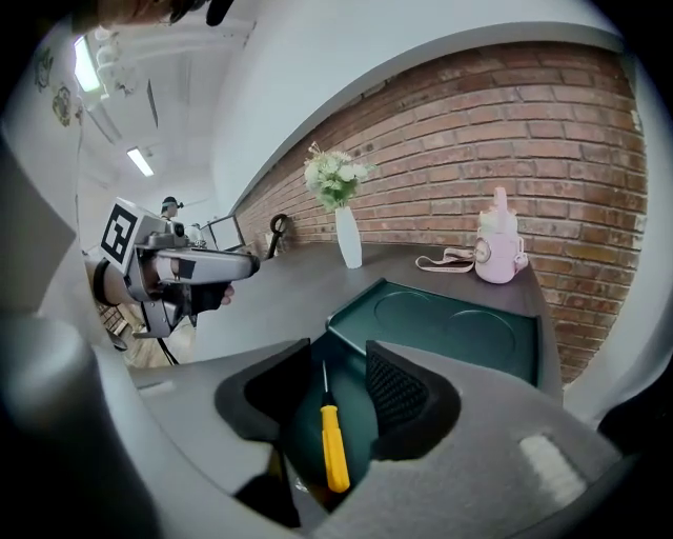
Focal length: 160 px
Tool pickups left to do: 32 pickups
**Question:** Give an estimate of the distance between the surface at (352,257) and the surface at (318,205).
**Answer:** About 587 mm.

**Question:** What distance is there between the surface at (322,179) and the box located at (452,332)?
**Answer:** About 416 mm.

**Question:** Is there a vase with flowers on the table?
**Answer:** Yes, there is a white vase with pale flowers on the table.

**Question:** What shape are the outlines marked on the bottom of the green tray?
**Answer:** Round, like circles

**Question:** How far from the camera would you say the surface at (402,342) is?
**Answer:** About 160 mm.

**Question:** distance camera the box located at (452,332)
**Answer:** About 150 mm.

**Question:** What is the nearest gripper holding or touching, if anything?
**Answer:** It does not appear to be holding anything yet; its open jaws are on either side of a screwdriver with a yellow handle.

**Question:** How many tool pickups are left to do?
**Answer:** 32 pickups

